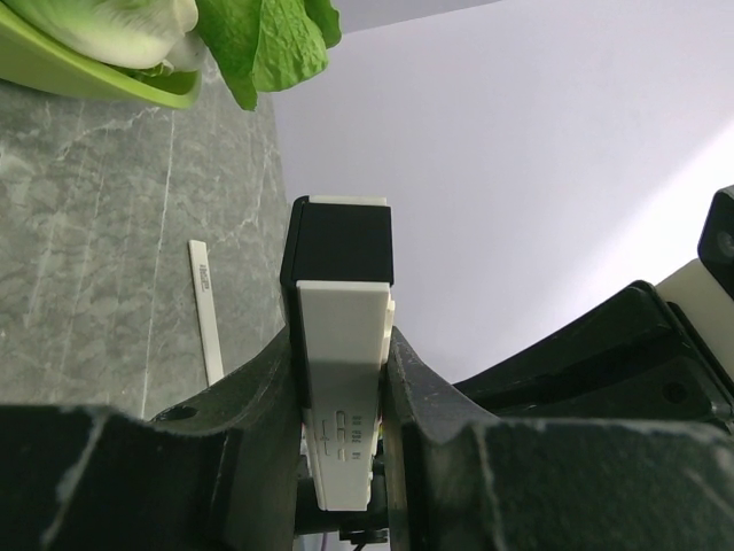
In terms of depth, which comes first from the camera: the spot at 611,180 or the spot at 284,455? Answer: spot at 284,455
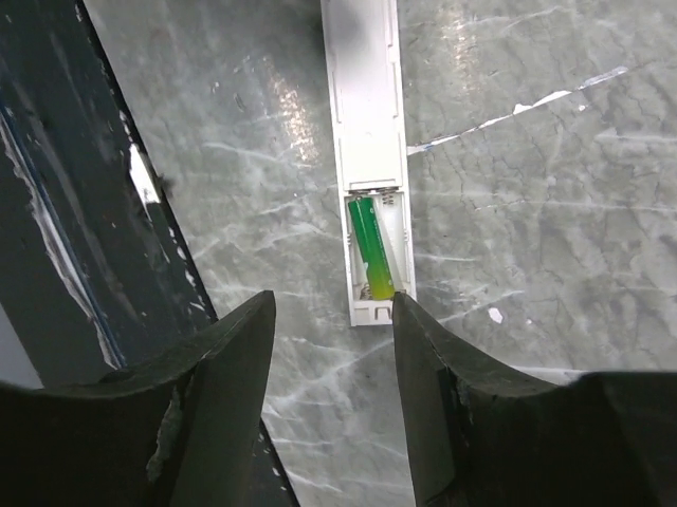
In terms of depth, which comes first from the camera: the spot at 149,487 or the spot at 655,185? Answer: spot at 149,487
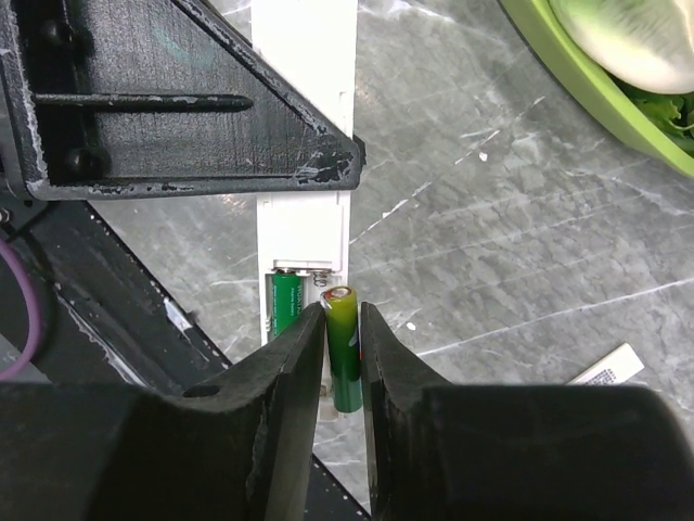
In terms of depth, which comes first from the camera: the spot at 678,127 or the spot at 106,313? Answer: spot at 678,127
